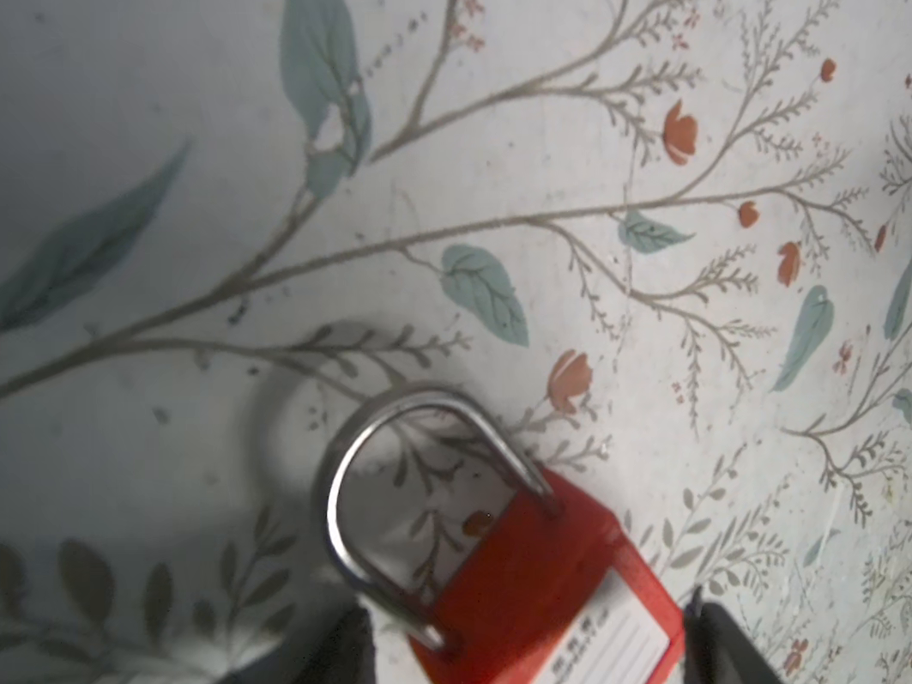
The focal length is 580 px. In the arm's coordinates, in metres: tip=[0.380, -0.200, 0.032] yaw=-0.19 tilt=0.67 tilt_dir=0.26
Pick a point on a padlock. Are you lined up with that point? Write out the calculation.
Padlock: at (549, 638)
Going straight down, the gripper lands at: (521, 639)
Gap right in the image ≈ 0.004 m
Gap up in the image ≈ -0.001 m
Image right, in the arm's axes = (cos(yaw), sin(yaw)) = (cos(-0.19), sin(-0.19)) = (0.982, -0.189)
Image up, in the arm's axes = (-sin(yaw), cos(yaw)) = (0.189, 0.982)
Move = gap right × image right + gap up × image up = 0.004 × (0.982, -0.189) + (-0.001) × (0.189, 0.982) = (0.004, -0.002) m
New position = tip + move = (0.380, -0.200) + (0.004, -0.002) = (0.384, -0.202) m
Length of the move = √(0.004² + (-0.002)²) = 0.004 m
Lined up (within 0.02 m)? 0.004 < 0.02, so yes
